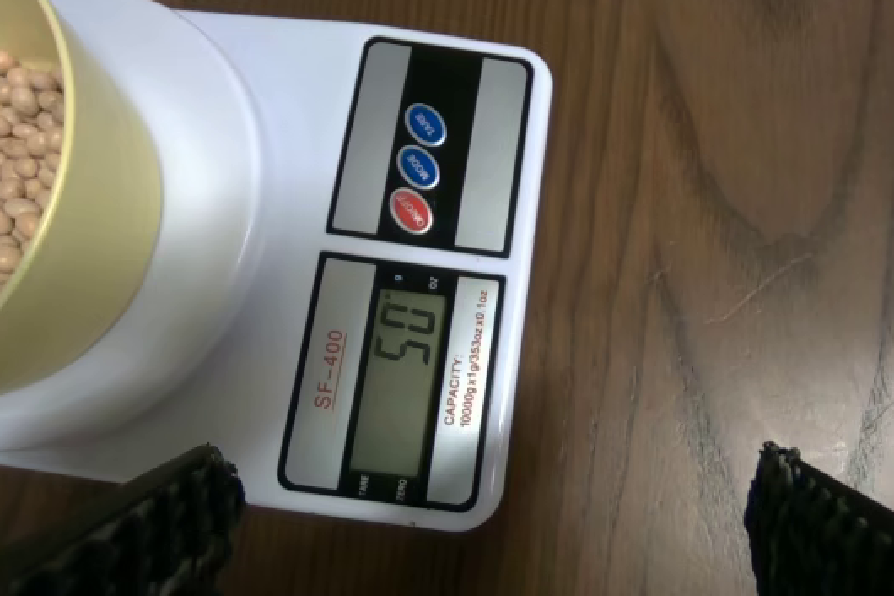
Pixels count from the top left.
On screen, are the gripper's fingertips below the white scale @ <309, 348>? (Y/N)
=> Y
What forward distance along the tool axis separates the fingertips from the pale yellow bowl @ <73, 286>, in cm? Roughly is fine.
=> roughly 3 centimeters
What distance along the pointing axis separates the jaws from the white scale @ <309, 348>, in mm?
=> roughly 64 millimeters
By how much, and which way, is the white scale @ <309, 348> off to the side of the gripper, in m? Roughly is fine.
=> 0.05 meters to the left
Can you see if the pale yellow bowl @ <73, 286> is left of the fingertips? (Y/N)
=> Y
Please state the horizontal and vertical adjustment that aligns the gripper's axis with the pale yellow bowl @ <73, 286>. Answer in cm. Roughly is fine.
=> 9 centimeters to the left, 2 centimeters up
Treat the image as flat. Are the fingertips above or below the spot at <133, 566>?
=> above
